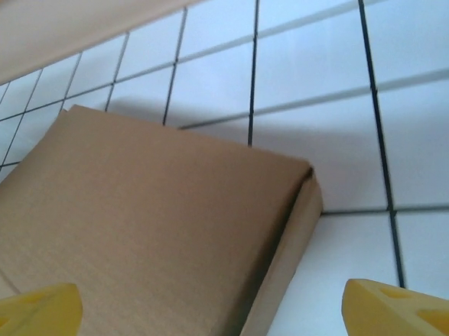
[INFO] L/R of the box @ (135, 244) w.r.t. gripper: Left
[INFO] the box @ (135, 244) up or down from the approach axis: Down
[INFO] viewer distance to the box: 19.4 cm
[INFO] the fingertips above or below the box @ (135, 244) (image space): Below
